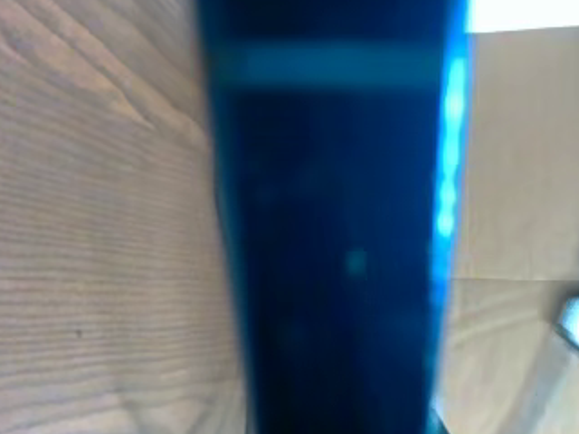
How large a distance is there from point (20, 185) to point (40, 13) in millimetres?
79

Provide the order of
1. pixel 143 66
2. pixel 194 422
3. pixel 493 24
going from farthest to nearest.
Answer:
pixel 493 24 > pixel 194 422 > pixel 143 66

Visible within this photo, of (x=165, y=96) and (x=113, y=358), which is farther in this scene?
(x=165, y=96)

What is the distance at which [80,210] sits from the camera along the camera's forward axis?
0.308 metres

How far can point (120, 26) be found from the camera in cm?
33.4

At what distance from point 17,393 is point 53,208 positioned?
0.082 metres

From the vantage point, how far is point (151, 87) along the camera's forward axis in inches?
14.35

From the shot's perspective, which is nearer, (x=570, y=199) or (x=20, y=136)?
(x=20, y=136)

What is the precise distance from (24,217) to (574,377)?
0.789 meters

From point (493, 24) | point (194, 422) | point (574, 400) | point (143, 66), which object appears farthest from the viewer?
point (493, 24)

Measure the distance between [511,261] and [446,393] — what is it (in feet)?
0.744

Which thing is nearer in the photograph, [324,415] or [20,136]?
[324,415]

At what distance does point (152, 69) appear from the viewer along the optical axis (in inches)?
14.33

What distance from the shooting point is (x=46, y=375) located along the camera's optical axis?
0.947 ft

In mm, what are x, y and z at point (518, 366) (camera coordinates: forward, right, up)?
(845, 342, -223)

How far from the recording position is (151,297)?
370 millimetres

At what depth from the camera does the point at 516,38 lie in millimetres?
881

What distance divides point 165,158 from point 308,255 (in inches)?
13.48

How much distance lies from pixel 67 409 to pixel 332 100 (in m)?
0.296

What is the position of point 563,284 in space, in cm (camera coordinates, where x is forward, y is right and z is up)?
(82.5, 40.4, -10.1)

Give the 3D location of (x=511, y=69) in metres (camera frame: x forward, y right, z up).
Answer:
(0.881, 0.348, 0.232)

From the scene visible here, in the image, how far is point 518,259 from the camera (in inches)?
33.68

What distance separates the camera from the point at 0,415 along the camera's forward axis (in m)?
0.263
